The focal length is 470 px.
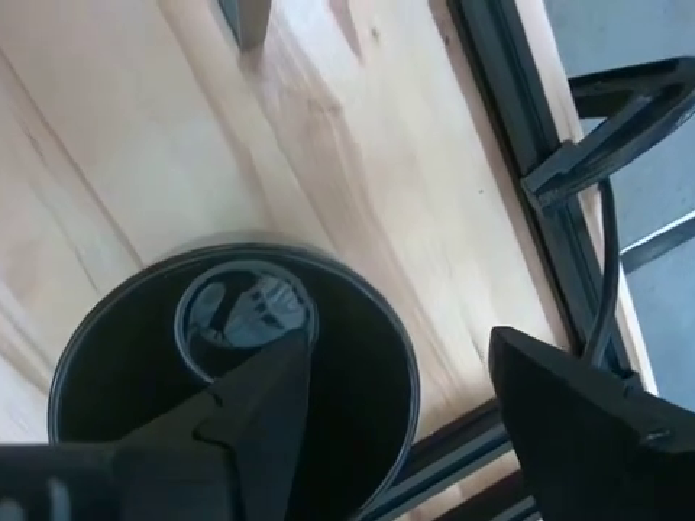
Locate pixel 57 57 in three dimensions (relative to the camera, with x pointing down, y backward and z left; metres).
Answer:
(-0.080, -0.187, 0.115)

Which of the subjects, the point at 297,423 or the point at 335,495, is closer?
the point at 297,423

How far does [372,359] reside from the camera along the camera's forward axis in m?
0.18

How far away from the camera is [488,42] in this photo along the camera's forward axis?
20.8cm

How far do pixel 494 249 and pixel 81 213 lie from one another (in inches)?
7.74

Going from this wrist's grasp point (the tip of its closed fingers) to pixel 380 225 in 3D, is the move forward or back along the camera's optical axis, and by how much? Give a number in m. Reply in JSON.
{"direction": "forward", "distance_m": 0.121}

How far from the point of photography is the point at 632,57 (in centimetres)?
110.3

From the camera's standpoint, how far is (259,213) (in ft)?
0.71

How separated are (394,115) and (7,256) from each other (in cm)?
17.9

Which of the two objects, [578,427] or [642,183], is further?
[642,183]

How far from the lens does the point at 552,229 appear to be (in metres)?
0.24

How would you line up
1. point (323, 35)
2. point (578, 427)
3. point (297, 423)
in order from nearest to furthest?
point (578, 427)
point (297, 423)
point (323, 35)

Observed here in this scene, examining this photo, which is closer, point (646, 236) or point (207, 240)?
point (207, 240)

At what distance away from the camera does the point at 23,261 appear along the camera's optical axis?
201 mm

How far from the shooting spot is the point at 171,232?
0.691ft

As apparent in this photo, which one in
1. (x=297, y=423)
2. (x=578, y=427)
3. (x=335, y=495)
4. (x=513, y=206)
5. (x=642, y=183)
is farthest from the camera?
(x=642, y=183)

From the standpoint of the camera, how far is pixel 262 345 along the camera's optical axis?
0.23 m

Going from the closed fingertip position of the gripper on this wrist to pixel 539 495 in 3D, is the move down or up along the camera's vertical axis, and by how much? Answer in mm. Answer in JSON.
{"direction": "down", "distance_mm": 24}

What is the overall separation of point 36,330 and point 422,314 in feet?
0.59

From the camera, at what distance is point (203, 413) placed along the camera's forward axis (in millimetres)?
65

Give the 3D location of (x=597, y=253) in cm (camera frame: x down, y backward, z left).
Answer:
(-0.3, -23.9, -12.9)

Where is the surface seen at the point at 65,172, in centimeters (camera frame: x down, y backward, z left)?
(-3.6, -19.6, 11.7)

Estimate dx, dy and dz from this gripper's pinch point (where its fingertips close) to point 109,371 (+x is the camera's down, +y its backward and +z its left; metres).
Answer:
(0.018, -0.049, 0.092)

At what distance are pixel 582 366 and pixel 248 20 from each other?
184mm

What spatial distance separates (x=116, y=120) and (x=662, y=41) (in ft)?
4.39

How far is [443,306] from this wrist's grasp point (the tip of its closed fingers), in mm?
144

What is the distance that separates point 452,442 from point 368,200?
5.49 inches
